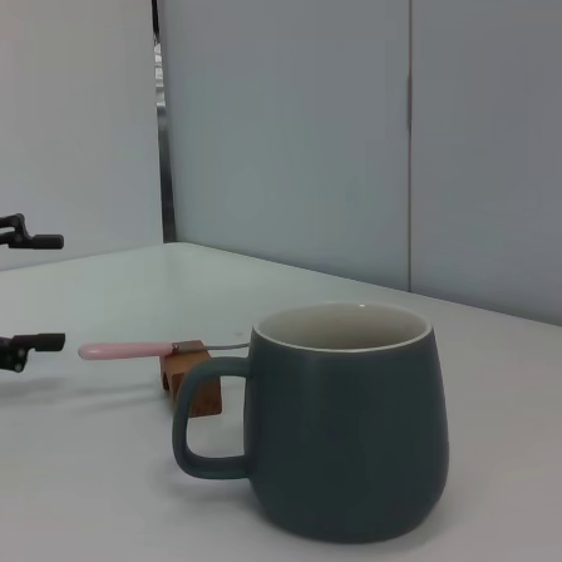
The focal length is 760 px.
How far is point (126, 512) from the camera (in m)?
0.359
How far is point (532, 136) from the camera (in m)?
0.597
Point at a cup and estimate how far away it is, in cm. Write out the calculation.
Position in the image: (344, 462)
Edges: (173, 422), (445, 422)
Span in the image = 445 - 173 = 272 px
Physical span: about 11.8 cm
Depth = focal length * physical span / span in the image = 760 * 11.8 / 272 = 33.0 cm
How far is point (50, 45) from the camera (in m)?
0.900
